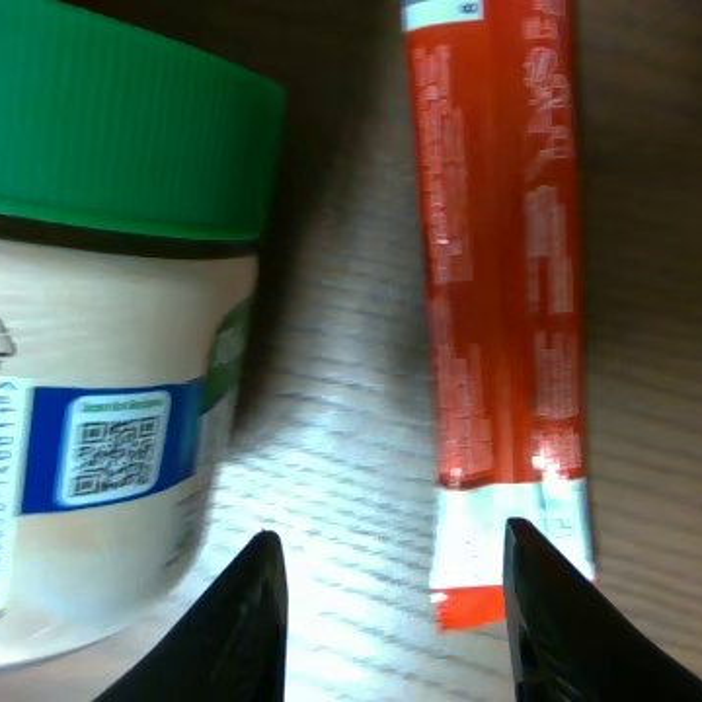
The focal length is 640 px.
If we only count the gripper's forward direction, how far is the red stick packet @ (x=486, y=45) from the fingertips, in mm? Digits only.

53

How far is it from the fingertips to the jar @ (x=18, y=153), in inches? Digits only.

2.9

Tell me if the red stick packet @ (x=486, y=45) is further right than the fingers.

Yes

